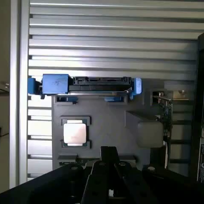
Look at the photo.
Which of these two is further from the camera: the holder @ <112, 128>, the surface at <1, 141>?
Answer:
the surface at <1, 141>
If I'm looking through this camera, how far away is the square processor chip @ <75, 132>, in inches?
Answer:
12.3 in
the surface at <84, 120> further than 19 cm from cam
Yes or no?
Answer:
yes
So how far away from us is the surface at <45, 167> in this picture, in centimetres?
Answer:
33.6 cm
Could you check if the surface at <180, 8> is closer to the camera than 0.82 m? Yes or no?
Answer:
yes
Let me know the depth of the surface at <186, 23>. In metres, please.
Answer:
0.333 m
